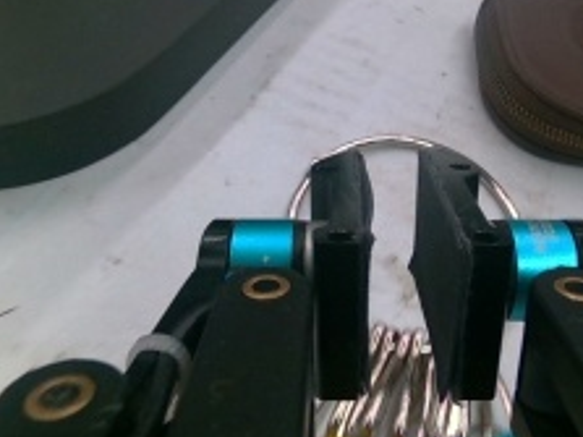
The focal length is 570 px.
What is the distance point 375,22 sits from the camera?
261 millimetres

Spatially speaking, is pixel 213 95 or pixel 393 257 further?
pixel 213 95

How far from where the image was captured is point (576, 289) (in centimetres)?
6.8

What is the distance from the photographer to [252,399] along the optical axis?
5.4 centimetres

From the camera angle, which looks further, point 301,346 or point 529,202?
point 529,202

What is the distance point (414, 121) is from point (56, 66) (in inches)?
5.66

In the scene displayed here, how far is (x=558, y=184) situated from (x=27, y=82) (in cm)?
21.0

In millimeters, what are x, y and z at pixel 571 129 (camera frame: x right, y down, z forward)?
(107, -34, 207)

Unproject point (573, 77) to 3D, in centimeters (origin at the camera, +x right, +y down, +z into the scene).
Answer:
(11.1, -5.5, 21.1)

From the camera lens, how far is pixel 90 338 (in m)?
0.173

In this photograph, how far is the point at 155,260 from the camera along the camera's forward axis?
0.188m

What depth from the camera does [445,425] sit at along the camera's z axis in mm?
154

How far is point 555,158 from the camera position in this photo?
0.740 feet

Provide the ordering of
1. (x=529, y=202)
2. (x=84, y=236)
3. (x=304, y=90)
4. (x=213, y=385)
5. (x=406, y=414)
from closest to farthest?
1. (x=213, y=385)
2. (x=406, y=414)
3. (x=84, y=236)
4. (x=529, y=202)
5. (x=304, y=90)

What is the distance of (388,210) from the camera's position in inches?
8.06

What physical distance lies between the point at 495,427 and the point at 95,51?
201 mm

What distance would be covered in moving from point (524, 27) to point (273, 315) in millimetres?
210

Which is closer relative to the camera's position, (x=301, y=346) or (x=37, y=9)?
(x=301, y=346)

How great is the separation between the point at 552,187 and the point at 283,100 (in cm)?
11.3

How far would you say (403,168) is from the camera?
216 mm

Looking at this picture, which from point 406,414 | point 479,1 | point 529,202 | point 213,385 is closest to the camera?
point 213,385

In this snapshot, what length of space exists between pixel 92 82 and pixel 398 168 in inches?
4.85

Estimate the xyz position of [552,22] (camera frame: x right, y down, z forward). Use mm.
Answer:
(111, -83, 229)
